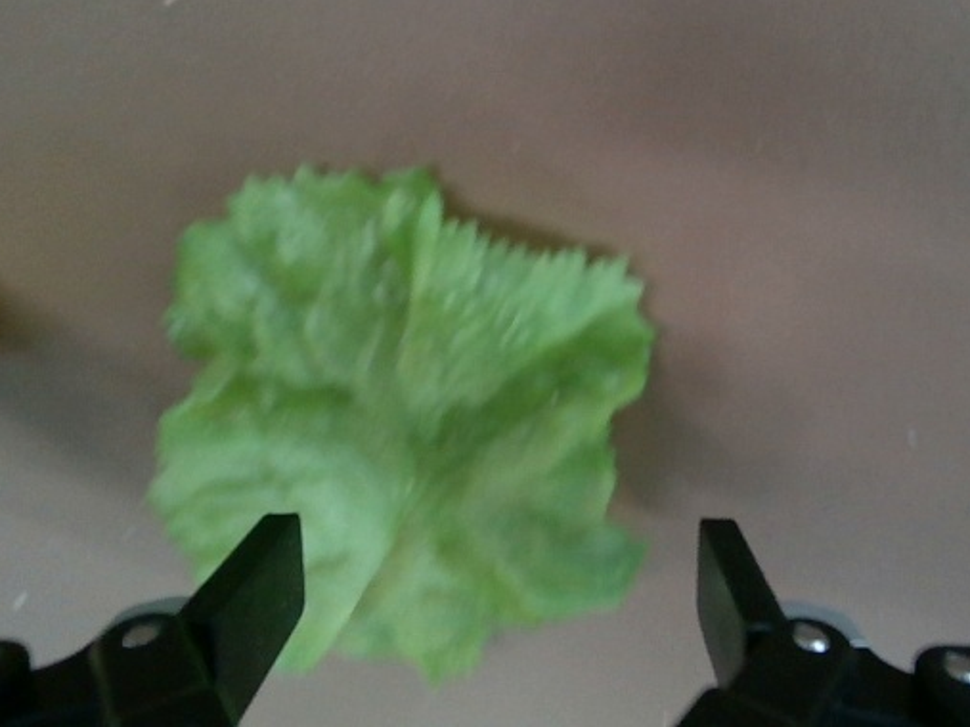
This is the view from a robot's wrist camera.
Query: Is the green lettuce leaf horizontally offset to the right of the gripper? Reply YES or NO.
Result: NO
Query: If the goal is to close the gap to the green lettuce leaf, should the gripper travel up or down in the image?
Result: up
